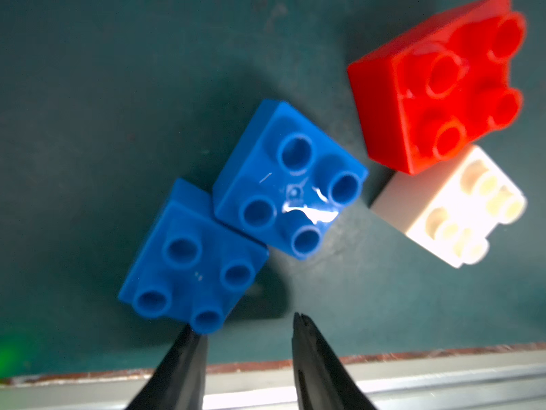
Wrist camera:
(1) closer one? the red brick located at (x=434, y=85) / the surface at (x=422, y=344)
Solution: the red brick located at (x=434, y=85)
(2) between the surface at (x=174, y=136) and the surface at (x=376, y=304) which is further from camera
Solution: the surface at (x=376, y=304)
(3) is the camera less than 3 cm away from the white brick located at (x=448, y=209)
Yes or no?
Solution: no
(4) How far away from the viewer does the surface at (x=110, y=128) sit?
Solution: 5.7 cm
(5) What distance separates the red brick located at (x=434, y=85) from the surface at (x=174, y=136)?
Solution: 6.7 cm
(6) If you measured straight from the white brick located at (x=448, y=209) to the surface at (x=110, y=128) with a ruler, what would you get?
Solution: 10.2 cm
